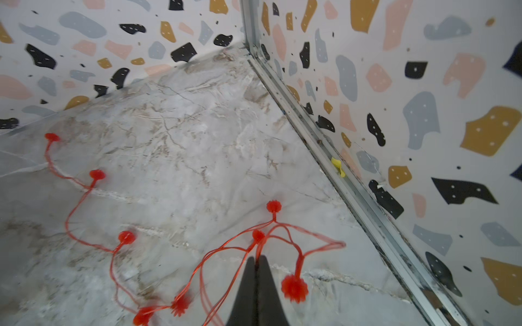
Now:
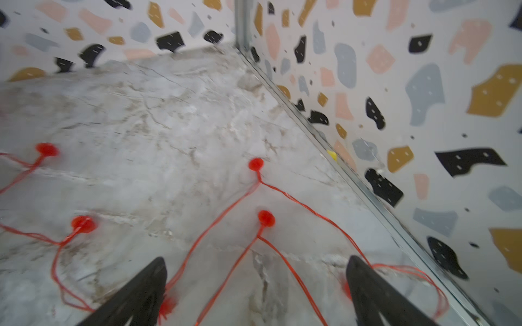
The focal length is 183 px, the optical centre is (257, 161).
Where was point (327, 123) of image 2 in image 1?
[333, 130]
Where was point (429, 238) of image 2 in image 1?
[427, 253]
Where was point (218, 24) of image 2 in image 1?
[226, 27]
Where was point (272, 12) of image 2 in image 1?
[277, 13]
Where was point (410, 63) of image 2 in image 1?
[407, 87]
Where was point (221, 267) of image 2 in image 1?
[225, 274]
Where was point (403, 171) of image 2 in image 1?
[402, 189]
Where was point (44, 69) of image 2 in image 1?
[87, 95]
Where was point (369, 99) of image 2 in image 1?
[369, 115]
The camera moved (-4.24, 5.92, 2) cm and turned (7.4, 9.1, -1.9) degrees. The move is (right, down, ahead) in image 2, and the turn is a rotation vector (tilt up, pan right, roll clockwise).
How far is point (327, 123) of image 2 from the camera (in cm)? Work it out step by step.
Same point in image 1: (333, 130)
Lens distortion: small
With the camera's turn undone = (333, 130) rotated by (-7.4, -9.1, 1.9) degrees = (301, 157)
Parallax in y = 157 − 123 = 34 px
Pixels from centre = 157 − 161 = -4 px
Depth = (focal length × move down − pixels from centre × move ahead) / parallax = (183 × 5.92 − (-4) × 2) / 34 = (1083.36 − (-8)) / 34 = 1091.36 / 34 = 32.1 cm
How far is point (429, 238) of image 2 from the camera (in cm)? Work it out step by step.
Same point in image 1: (427, 253)
Lens distortion: small, but non-square pixels can throw off triangulation
Depth by eye ≈ 23.6 cm
